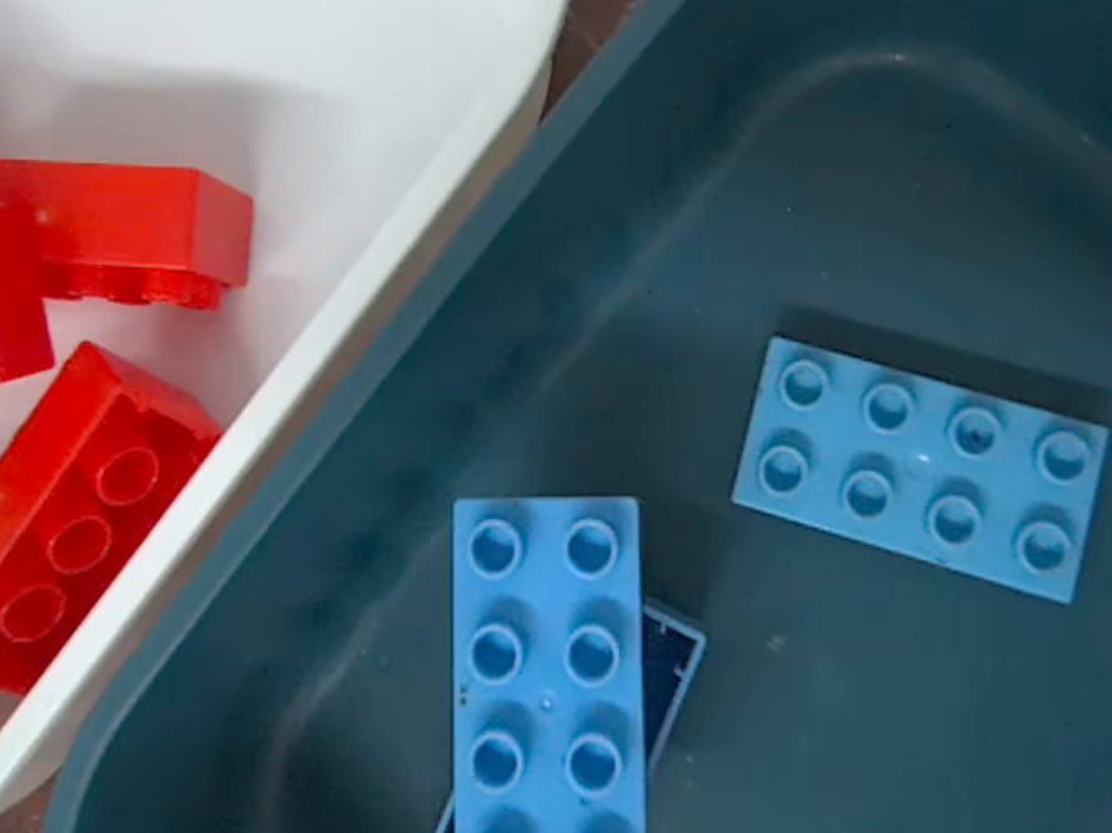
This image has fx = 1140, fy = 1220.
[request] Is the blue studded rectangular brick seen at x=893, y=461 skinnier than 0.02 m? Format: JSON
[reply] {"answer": false}
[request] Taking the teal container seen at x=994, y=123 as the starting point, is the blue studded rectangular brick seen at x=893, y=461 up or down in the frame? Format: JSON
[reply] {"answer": "down"}
